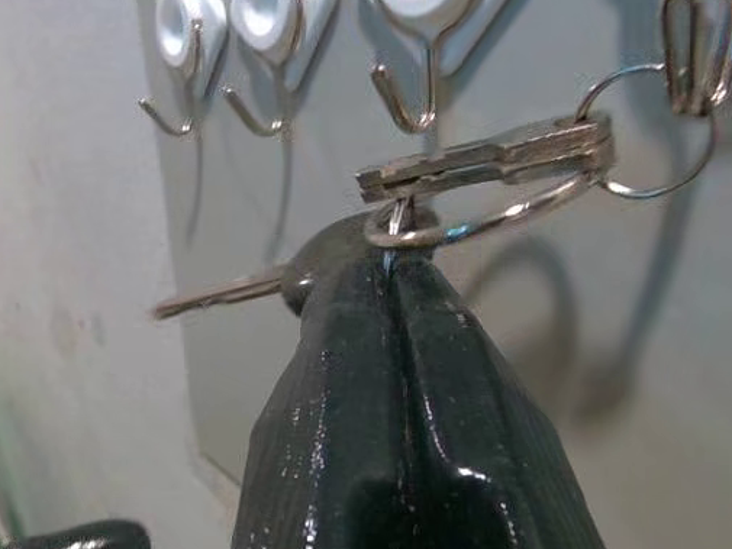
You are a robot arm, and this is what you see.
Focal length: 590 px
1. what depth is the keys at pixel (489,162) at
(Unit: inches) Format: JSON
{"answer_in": 4.0}
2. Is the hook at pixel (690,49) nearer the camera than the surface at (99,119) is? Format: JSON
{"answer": true}
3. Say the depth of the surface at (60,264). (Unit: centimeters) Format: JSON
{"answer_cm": 42.6}
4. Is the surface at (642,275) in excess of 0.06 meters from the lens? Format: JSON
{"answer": true}
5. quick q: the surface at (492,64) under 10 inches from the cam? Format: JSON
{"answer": true}
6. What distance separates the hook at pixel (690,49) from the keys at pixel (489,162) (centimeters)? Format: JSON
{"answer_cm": 3.5}
